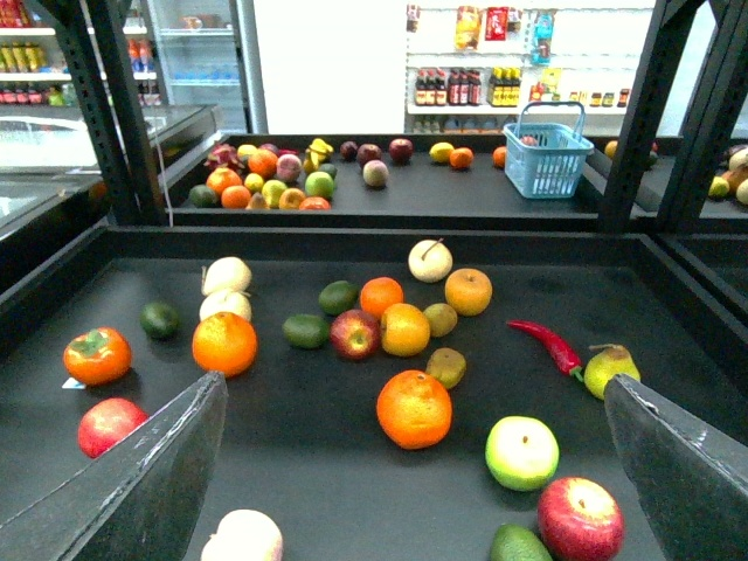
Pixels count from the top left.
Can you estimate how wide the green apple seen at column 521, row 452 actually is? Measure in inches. 3.4 inches
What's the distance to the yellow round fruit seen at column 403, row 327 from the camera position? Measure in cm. 74.7 centimetres
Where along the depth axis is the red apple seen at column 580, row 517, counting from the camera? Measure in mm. 466 millimetres
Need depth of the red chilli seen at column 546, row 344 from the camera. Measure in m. 0.793 metres
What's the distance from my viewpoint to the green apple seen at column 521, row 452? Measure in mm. 540 millimetres
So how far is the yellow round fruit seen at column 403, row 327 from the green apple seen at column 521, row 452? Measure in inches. 10.8 inches
